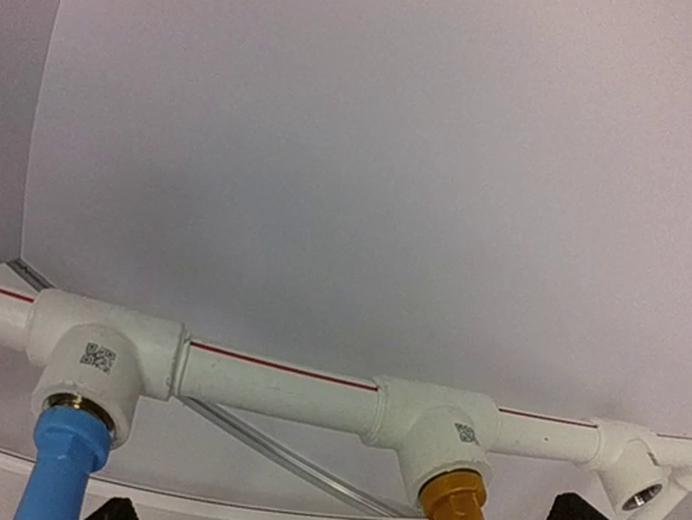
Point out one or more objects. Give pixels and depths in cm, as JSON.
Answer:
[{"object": "open elbow fitting", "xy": [641, 487], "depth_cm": 21.6}, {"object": "blue faucet", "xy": [57, 487], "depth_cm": 11.4}]

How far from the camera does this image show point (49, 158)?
0.719 metres

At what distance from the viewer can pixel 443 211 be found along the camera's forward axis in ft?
1.708

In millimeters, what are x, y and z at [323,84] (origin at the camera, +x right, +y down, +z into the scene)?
(-26, -203, 531)

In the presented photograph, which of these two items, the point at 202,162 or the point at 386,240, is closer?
the point at 386,240

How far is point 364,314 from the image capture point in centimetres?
58.5

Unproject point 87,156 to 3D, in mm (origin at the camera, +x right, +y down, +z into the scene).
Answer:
(-415, -170, 686)

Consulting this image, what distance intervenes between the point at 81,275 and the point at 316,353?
0.455 metres

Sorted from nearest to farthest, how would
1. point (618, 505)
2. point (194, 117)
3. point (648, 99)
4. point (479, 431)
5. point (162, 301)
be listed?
point (479, 431) → point (618, 505) → point (648, 99) → point (194, 117) → point (162, 301)

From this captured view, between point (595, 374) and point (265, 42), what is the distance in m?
0.558

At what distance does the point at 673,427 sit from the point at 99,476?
28.00 inches

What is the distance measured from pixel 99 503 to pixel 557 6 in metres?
0.746

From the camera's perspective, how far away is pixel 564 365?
51.2 centimetres

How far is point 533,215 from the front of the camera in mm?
487

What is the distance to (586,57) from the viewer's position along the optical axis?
42.6 centimetres

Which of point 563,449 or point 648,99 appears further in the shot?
point 648,99

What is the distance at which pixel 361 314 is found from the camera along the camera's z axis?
585 millimetres

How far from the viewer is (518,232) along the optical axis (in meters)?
0.497
